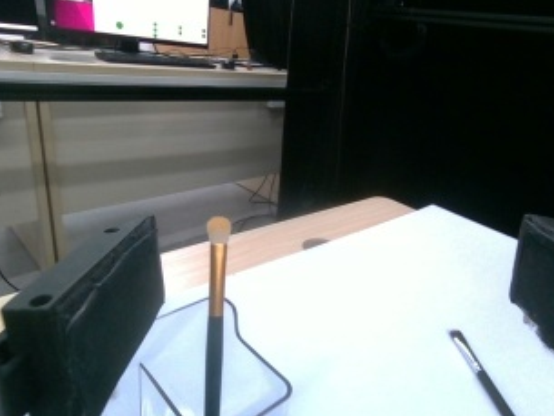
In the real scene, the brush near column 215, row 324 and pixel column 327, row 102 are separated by 137 centimeters, point to point.
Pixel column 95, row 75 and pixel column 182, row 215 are 85 centimeters apart.
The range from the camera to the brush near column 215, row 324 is 19 centimeters.
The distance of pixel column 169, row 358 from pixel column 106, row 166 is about 138 centimeters.
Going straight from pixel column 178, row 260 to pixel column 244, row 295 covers 11 centimeters.
